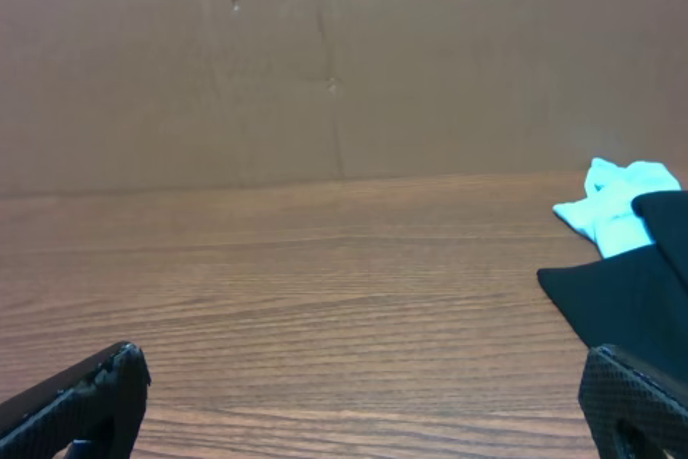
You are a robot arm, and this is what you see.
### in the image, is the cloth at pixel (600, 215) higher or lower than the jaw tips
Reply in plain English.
In the image, the cloth at pixel (600, 215) appears higher than the jaw tips.

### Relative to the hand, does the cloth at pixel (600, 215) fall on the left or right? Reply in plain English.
Right, judging by the image.

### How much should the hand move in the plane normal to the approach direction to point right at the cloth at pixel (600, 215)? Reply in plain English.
You'd move 9.3 inches to the right and 5.5 inches down.

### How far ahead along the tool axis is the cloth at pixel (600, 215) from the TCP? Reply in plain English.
I'd say 13.7 inches.

